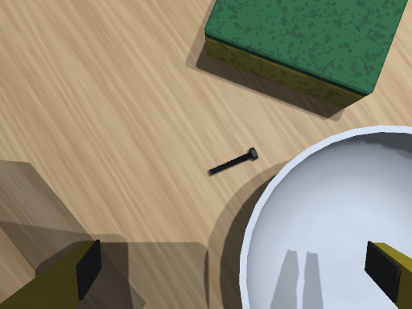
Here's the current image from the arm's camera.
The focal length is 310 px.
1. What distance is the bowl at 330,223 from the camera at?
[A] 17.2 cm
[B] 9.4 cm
A
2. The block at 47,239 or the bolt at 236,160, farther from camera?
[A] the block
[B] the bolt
B
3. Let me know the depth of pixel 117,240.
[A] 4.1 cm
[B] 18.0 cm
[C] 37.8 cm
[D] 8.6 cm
B
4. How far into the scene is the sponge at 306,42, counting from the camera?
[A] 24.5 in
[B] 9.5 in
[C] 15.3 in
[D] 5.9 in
D
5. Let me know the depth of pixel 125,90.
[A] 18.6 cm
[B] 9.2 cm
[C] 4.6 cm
A
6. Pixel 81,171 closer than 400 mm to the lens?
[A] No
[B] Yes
B
